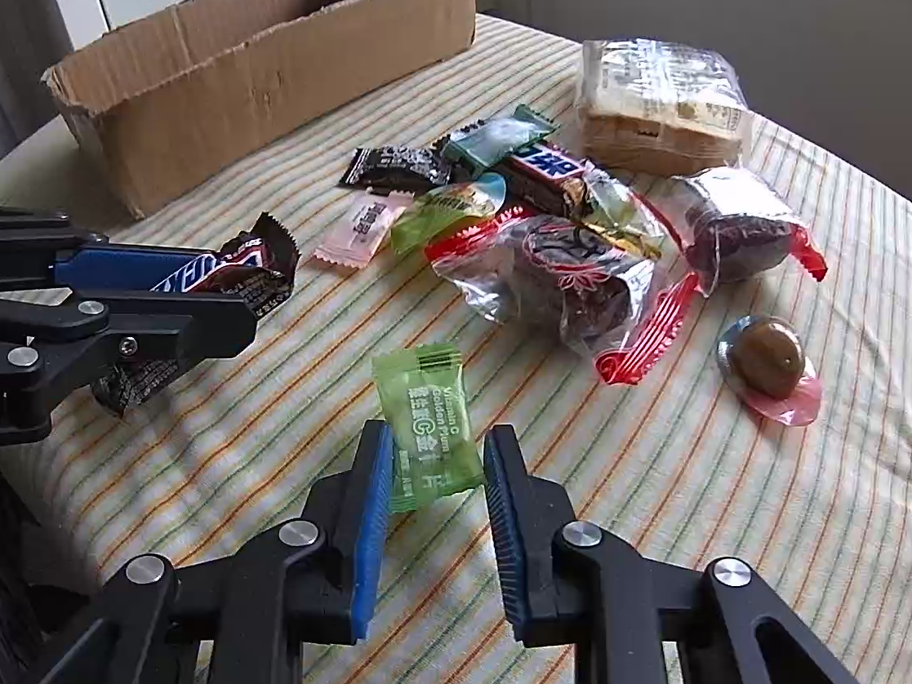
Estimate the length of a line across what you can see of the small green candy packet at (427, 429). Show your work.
Physical size ≈ 4.3 cm
Endpoints: (414, 346), (438, 499)
Apparent size = sqrt((438 - 414)^2 + (499 - 346)^2) = 155 px
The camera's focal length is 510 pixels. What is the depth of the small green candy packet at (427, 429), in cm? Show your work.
Distance from the camera = focal length * physical size / apparent size = 510 * 4.3 / 155 = 14.1 cm
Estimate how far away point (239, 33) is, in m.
0.34
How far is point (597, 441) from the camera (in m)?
0.14
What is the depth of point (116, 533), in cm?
12.2
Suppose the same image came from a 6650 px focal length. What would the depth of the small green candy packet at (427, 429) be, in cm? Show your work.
Distance from the camera = focal length * physical size / apparent size = 6650 * 4.3 / 155 = 184.5 cm
